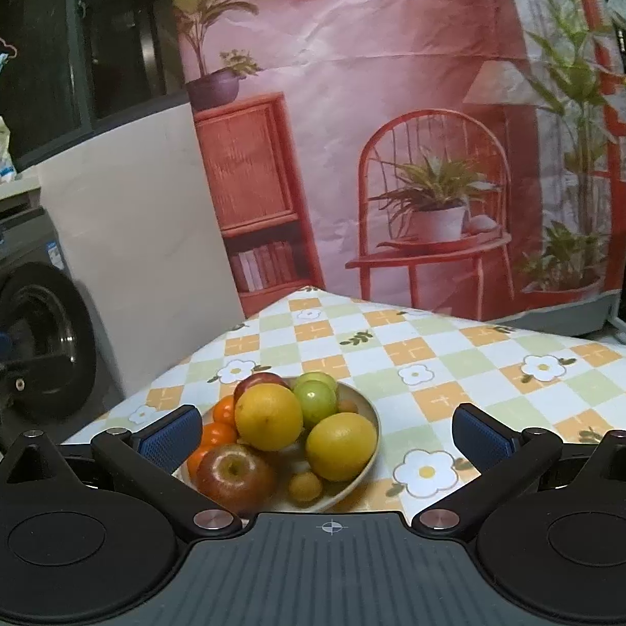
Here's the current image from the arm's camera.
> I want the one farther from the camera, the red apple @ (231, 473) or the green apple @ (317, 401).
The green apple.
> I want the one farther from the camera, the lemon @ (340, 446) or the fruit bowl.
The fruit bowl.
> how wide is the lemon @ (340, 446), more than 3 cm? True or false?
True.
